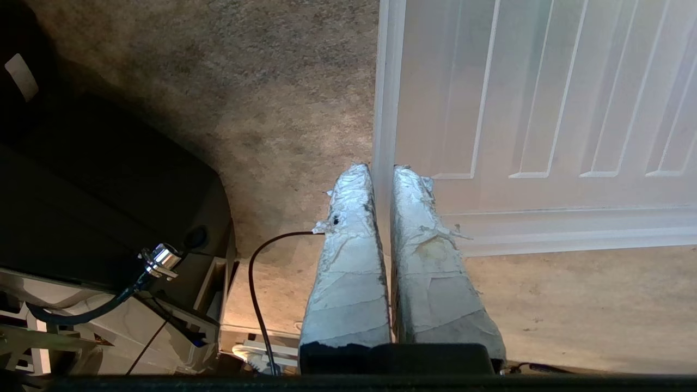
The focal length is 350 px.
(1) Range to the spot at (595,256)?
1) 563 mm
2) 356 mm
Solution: 1)
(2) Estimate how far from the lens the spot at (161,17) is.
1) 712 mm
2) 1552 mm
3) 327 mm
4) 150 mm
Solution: 3)
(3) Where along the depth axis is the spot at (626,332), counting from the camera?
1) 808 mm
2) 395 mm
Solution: 1)
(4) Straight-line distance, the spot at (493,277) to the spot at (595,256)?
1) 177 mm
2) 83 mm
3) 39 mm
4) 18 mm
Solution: 1)
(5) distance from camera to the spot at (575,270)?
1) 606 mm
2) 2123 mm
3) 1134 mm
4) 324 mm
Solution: 1)
